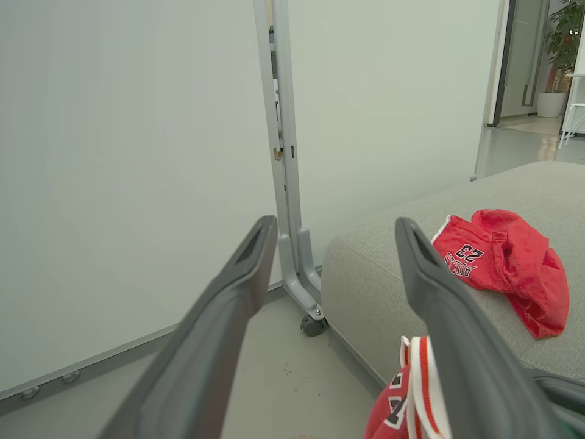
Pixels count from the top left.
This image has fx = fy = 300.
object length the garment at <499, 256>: 228 mm
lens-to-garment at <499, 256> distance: 445 mm
